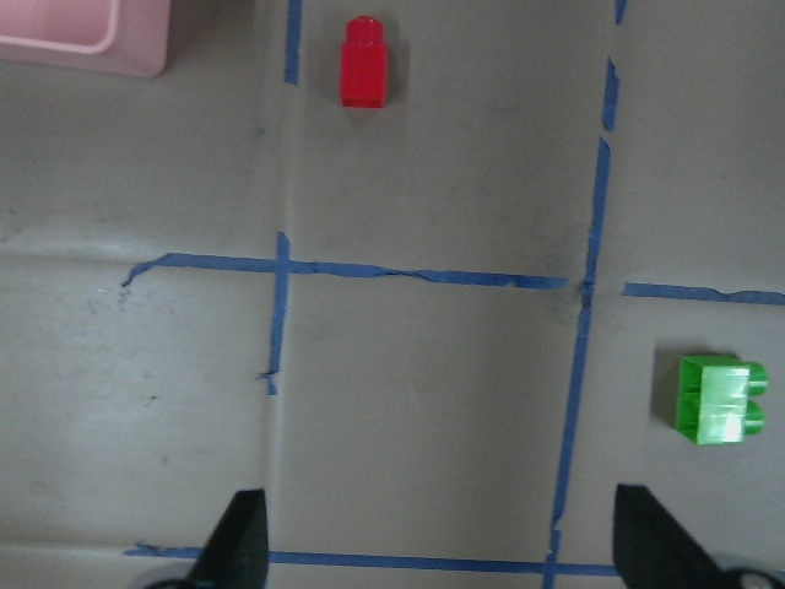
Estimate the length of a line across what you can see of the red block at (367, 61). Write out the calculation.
Real size ≈ 3.1 cm
Edge pixels: (341, 61), (386, 61)
Size in the image = 386 − 341 = 45 px
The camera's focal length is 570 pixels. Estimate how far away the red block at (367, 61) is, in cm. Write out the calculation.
Depth = focal length × real size / size in the image = 570 × 3.1 / 45 = 39.3 cm
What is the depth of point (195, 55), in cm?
41.4
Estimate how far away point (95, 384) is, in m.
0.44
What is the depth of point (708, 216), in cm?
44.3
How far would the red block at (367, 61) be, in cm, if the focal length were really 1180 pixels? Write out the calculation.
Depth = focal length × real size / size in the image = 1180 × 3.1 / 45 = 81.3 cm
